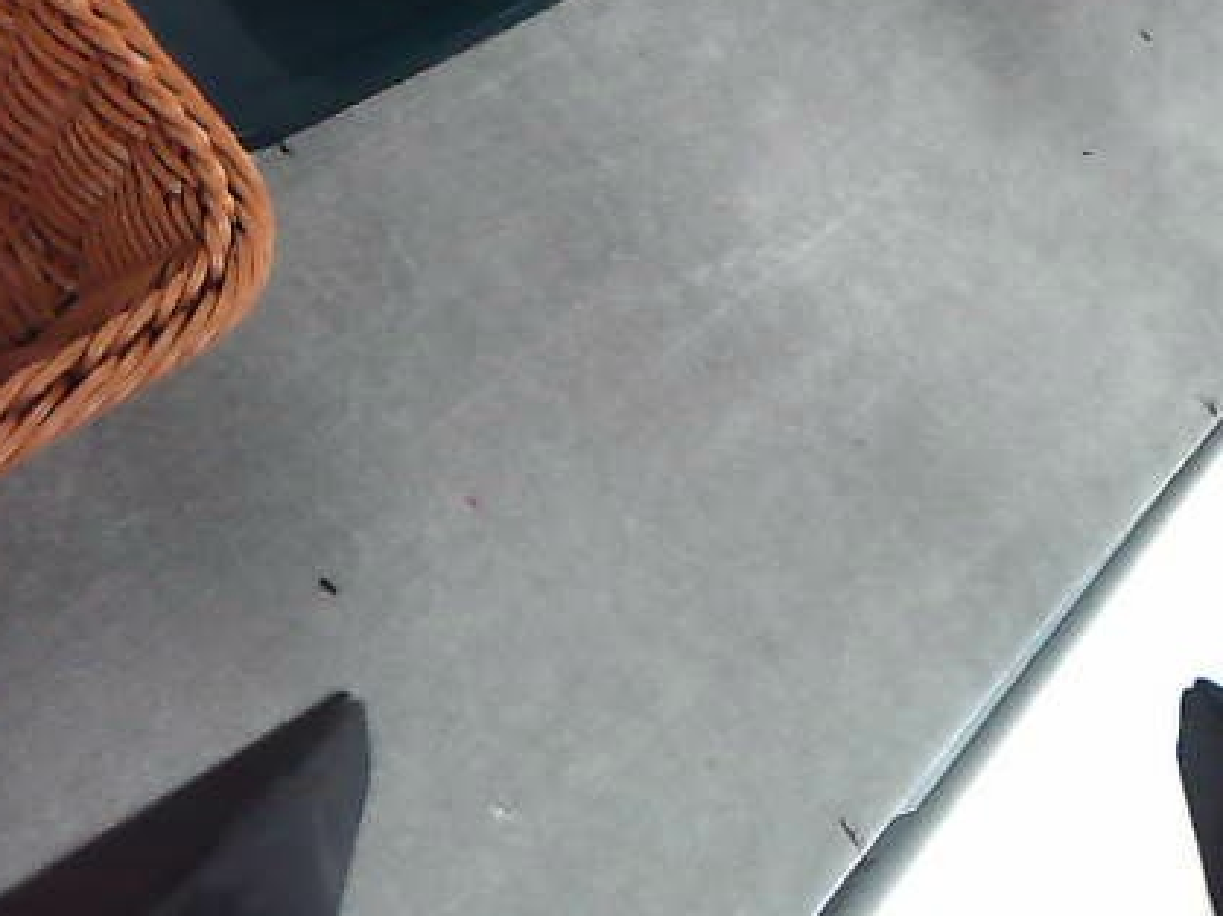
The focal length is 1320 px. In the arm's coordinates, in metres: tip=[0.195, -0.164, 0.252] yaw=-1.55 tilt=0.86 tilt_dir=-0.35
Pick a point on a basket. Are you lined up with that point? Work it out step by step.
Basket: at (51, 229)
Going straight down, the gripper lands at: (413, 905)
Offset right in the picture ≈ -0.104 m
Offset up in the picture ≈ 0.148 m
Picture right, in the arm's axes = (cos(yaw), sin(yaw)) = (cos(-1.55), sin(-1.55)) = (0.021, -1.000)
Picture up, in the arm's axes = (-sin(yaw), cos(yaw)) = (1.000, 0.021)
Move = offset right × picture right + offset up × picture up = -0.104 × (0.021, -1.000) + 0.148 × (1.000, 0.021) = (0.146, 0.107) m
New position = tip + move = (0.195, -0.164) + (0.146, 0.107) = (0.341, -0.057) m
Distance to move = √(0.146² + 0.107²) = 0.181 m
Lined up (within 0.02 m)? 0.181 ≥ 0.02, so no
